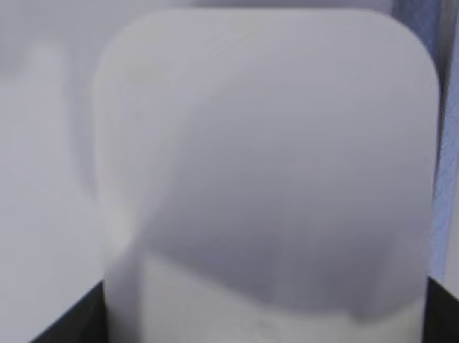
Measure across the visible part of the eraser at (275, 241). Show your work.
Actual size ≈ 6.0 cm
Endpoints: (107, 241), (428, 241)
Size in the image = 428 - 107 = 321 px
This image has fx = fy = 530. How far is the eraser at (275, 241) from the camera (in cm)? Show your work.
Distance from the camera = focal length · actual size / size in the image = 530 · 6.0 / 321 = 9.9 cm
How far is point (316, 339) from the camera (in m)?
0.103
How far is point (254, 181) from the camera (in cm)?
9.6
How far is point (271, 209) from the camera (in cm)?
9.7
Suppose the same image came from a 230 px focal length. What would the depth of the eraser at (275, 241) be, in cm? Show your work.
Distance from the camera = focal length · actual size / size in the image = 230 · 6.0 / 321 = 4.3 cm
